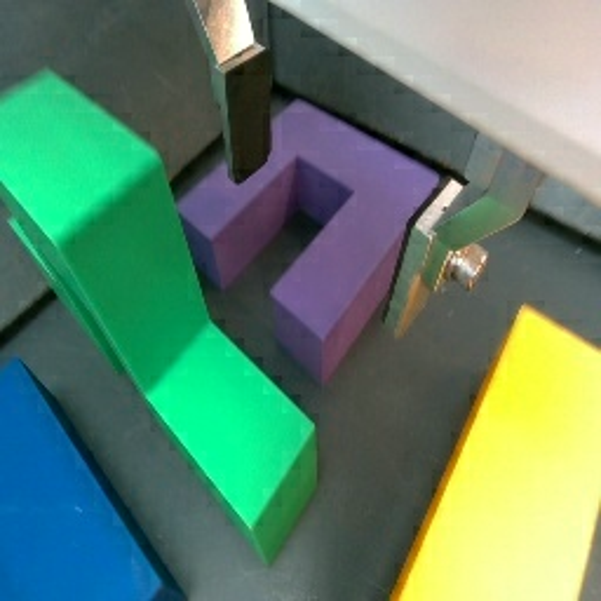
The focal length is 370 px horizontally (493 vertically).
Q1. Depth ordering question: point <235, 358> in front of point <449, 400> relative to the camera?
A1. yes

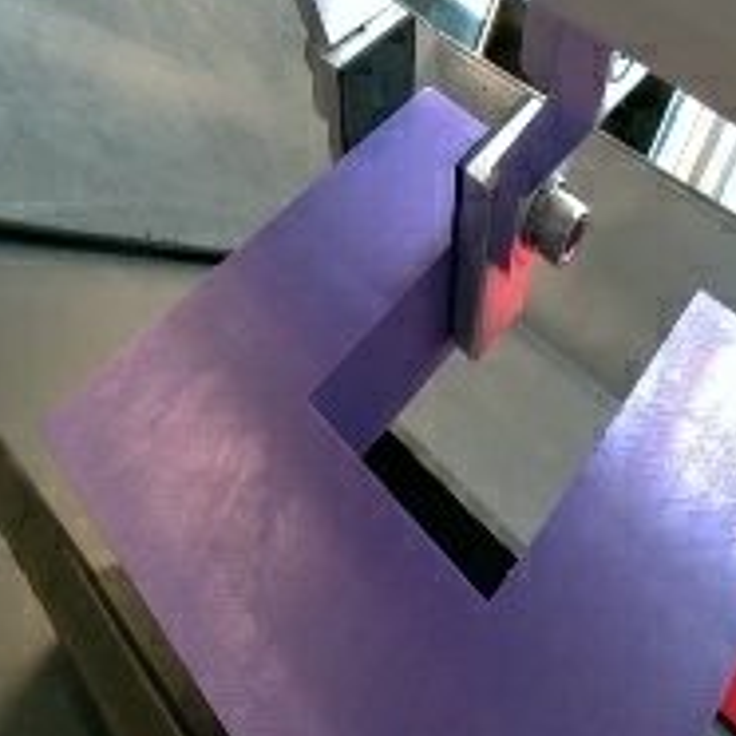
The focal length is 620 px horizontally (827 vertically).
Q2. Depth ordering question: point <646, 666> in front of point <191, 294> relative to the camera?
A2. yes

